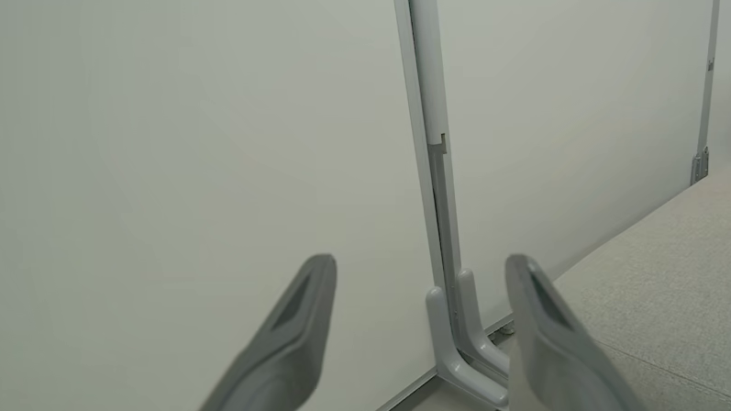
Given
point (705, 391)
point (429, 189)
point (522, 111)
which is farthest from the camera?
point (522, 111)

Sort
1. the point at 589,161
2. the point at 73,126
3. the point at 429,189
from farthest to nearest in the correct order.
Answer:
the point at 589,161
the point at 429,189
the point at 73,126

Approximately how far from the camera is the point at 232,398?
2.82 inches

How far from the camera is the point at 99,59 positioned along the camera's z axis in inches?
18.49

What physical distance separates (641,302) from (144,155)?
1.812 feet

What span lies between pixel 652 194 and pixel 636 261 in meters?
0.859

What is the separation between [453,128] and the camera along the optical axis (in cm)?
73.8

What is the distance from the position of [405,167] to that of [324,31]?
0.224 m

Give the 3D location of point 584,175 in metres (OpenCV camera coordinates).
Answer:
(0.508, -0.072, 0.982)

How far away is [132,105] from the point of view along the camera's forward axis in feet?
1.612

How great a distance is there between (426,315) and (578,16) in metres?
0.658

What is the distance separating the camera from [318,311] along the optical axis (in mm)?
93

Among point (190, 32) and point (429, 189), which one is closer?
point (190, 32)

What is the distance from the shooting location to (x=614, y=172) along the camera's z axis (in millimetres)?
1052

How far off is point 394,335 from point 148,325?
14.65 inches

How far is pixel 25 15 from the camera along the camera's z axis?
1.426 ft

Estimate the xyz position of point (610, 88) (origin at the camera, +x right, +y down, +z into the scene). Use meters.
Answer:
(0.557, -0.270, 0.964)

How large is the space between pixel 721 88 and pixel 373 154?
3.983ft

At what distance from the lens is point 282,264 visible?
0.611 meters

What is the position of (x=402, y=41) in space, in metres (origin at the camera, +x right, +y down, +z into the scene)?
(0.055, -0.235, 0.656)

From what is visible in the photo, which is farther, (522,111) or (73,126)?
(522,111)

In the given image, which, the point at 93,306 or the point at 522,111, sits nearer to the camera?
the point at 93,306

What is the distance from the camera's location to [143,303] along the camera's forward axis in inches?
20.66
